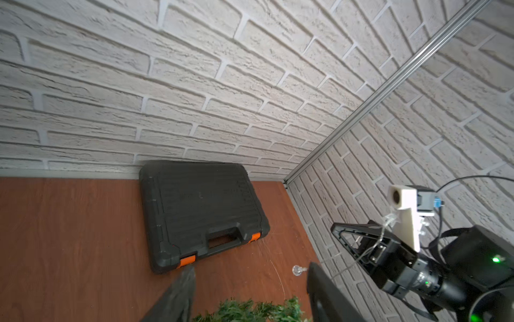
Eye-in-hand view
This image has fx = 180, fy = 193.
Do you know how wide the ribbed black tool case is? 351 millimetres
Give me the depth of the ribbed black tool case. 532 millimetres
